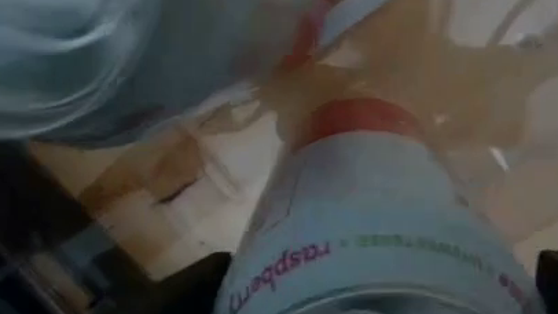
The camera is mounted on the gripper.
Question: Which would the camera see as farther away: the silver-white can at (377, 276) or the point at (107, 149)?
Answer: the point at (107, 149)

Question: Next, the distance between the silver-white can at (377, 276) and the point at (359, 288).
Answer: 0.3 centimetres

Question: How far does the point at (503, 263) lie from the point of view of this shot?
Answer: 7.2 centimetres

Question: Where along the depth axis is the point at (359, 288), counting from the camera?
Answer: 6.5 centimetres

